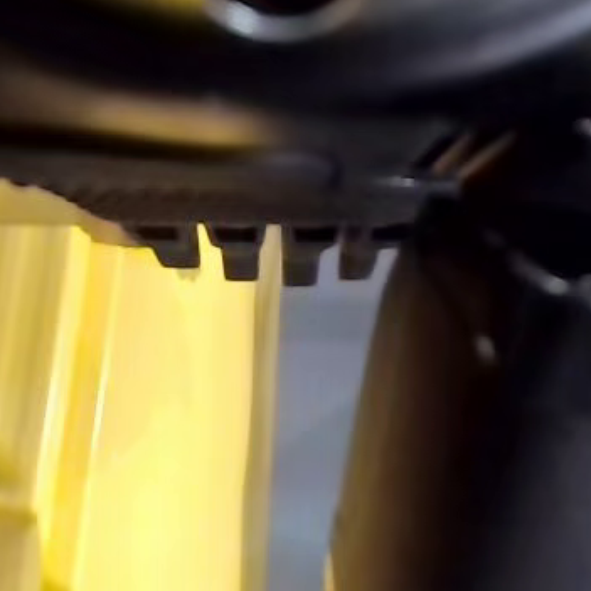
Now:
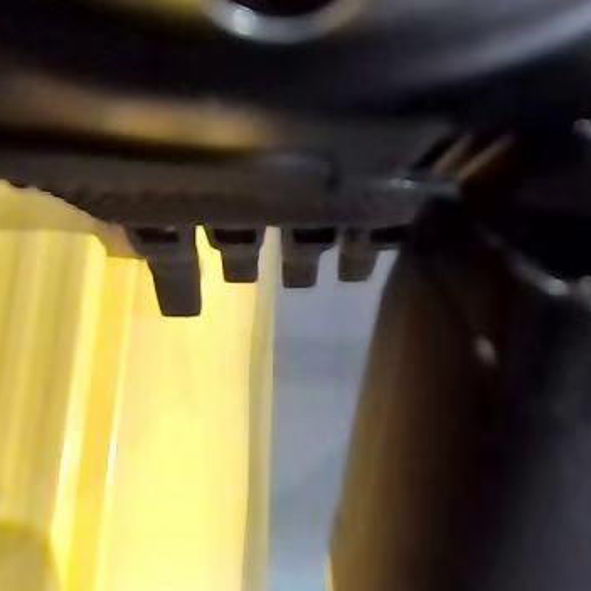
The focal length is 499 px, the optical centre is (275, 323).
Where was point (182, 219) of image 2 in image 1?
on the gripper
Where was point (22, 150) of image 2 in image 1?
on the gripper
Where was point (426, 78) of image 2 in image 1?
on the gripper
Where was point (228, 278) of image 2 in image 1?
on the gripper
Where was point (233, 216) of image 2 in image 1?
on the gripper
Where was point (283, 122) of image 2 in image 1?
on the gripper
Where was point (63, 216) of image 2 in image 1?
hidden
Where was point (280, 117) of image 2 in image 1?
on the gripper
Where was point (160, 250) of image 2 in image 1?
on the gripper
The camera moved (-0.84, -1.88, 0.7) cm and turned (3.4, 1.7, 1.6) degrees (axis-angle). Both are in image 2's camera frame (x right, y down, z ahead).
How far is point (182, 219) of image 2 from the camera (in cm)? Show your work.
Match in image 1: it moves with the camera, so can't triangulate
Depth by eye ≈ 7.3 cm
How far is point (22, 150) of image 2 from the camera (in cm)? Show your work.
Match in image 1: it moves with the camera, so can't triangulate
Depth by eye ≈ 5.2 cm
